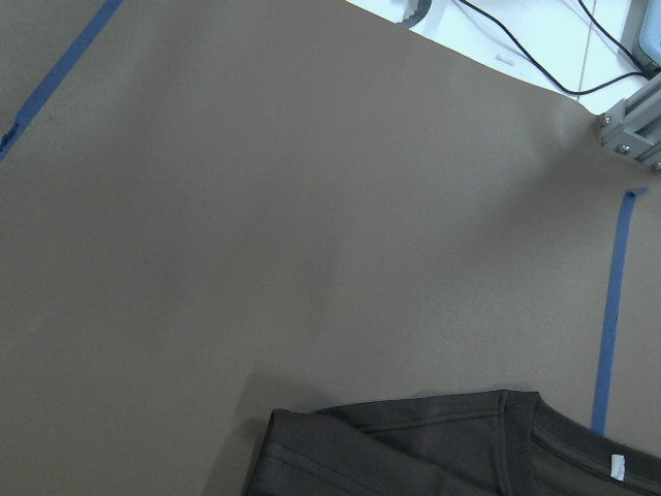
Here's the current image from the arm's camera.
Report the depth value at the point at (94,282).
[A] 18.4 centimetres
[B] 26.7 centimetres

[B] 26.7 centimetres

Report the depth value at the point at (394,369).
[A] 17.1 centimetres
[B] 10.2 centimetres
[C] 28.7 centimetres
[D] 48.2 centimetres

[C] 28.7 centimetres

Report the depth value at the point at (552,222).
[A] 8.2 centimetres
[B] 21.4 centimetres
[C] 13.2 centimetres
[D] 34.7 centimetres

[D] 34.7 centimetres

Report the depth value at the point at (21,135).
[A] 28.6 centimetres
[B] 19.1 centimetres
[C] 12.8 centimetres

[A] 28.6 centimetres

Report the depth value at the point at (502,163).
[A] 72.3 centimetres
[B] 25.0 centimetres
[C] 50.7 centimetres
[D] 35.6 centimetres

[D] 35.6 centimetres

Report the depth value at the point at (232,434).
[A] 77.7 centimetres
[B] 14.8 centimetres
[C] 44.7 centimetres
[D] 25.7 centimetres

[D] 25.7 centimetres

